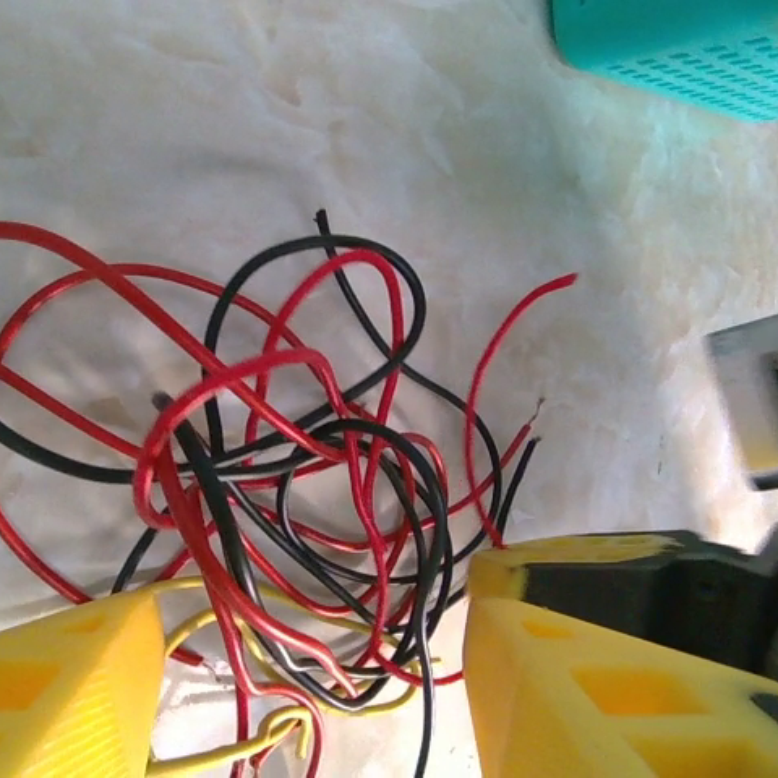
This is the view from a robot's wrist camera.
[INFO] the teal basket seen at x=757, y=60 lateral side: right
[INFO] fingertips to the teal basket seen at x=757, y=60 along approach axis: 8.2 in
